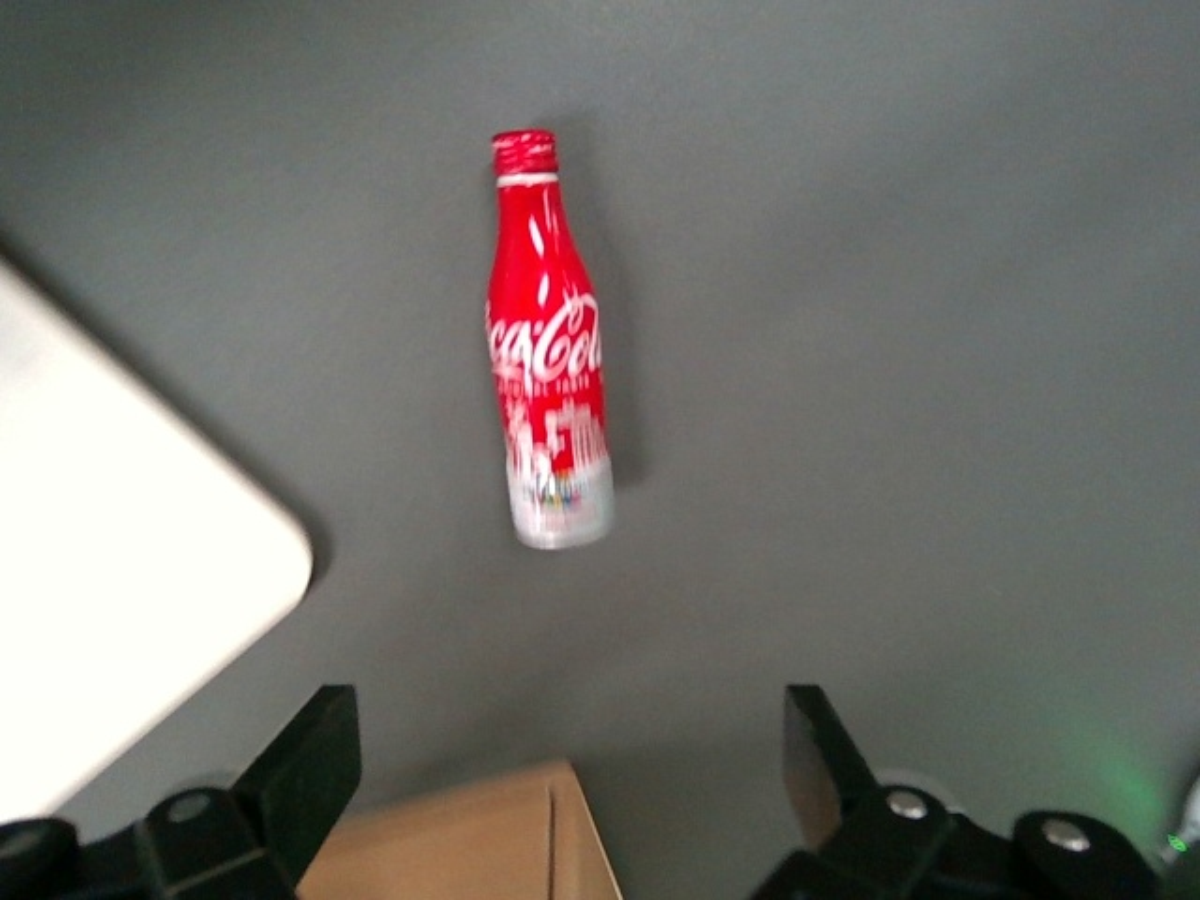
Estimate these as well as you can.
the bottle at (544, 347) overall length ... 19 cm
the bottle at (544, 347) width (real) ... 5 cm
